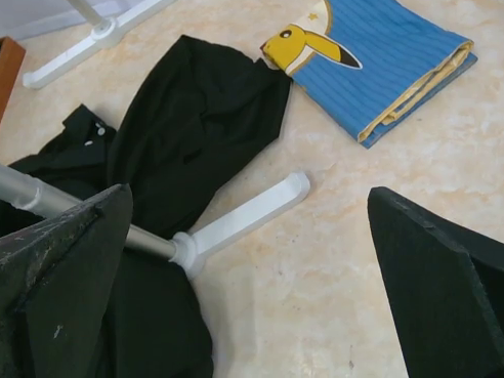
Tell me if the blue-and-yellow garment at (365,55) is on the right or left side of the gripper as shown in the photo.

right

Would the fingertips overshoot the blue-and-yellow garment at (365,55) if the gripper advanced 30 centimetres? (yes/no)

No

